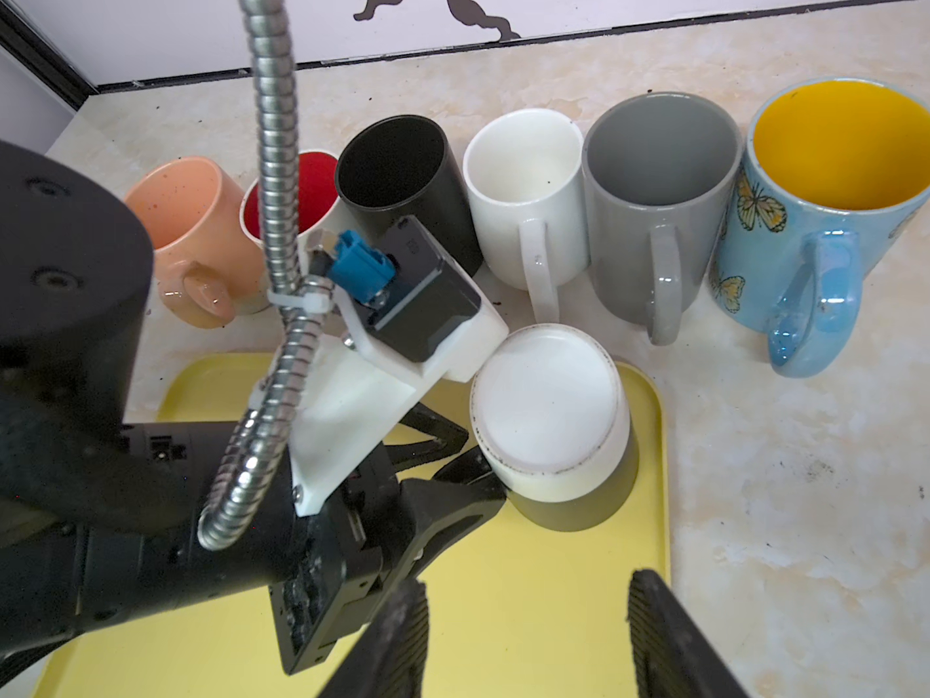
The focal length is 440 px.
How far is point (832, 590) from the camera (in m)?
0.231
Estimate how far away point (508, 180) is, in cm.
33.6
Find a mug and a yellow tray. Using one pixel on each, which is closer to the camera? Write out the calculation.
Mug: at (544, 393), depth ≈ 19.4 cm
Yellow tray: at (221, 652), depth ≈ 27.2 cm
Depths: 19.4 < 27.2
Closer: mug
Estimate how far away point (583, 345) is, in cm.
20.0
